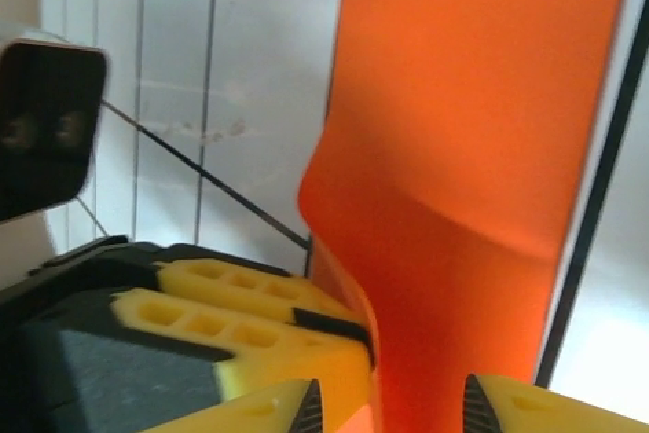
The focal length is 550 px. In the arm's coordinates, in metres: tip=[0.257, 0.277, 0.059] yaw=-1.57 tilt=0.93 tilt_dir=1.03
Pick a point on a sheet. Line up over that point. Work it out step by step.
Sheet: at (492, 76)
Spot straight below the gripper: (555, 345)
Offset right in the image ≈ -0.015 m
Offset up in the image ≈ 0.064 m
Image right, in the arm's axes = (cos(yaw), sin(yaw)) = (cos(-1.57), sin(-1.57)) = (0.001, -1.000)
Image up, in the arm's axes = (-sin(yaw), cos(yaw)) = (1.000, 0.001)
Move = offset right * image right + offset up * image up = -0.015 * (0.001, -1.000) + 0.064 * (1.000, 0.001) = (0.064, 0.015) m
New position = tip + move = (0.257, 0.277) + (0.064, 0.015) = (0.321, 0.292) m
Distance to move = sqrt(0.064^2 + 0.015^2) = 0.066 m
Lined up to begin with (within 0.02 m)? 0.066 >= 0.02, so no
